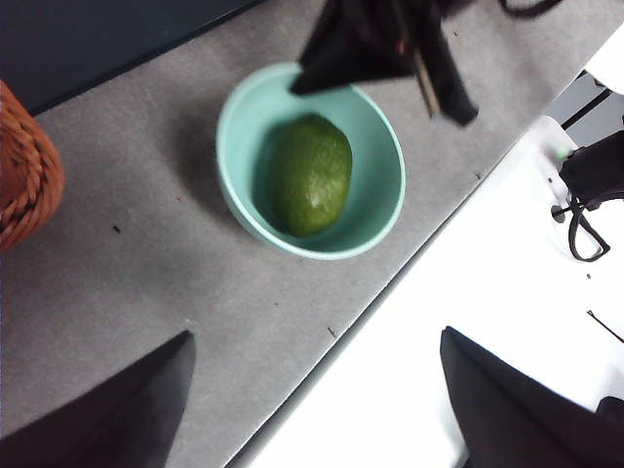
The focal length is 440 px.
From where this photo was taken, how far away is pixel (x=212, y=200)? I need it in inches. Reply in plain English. The estimated depth of pixel (x=212, y=200) from the camera is 12.1 inches.
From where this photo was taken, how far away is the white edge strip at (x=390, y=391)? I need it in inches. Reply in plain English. The estimated depth of the white edge strip at (x=390, y=391) from the camera is 12.8 inches.
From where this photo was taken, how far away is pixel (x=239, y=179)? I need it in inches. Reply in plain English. The estimated depth of pixel (x=239, y=179) from the camera is 11.9 inches.
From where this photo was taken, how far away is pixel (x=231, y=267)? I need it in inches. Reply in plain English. The estimated depth of pixel (x=231, y=267) from the camera is 11.8 inches.
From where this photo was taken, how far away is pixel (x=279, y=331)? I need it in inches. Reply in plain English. The estimated depth of pixel (x=279, y=331) from the camera is 11.9 inches.
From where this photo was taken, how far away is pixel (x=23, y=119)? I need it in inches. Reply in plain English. The estimated depth of pixel (x=23, y=119) from the camera is 8.3 inches.
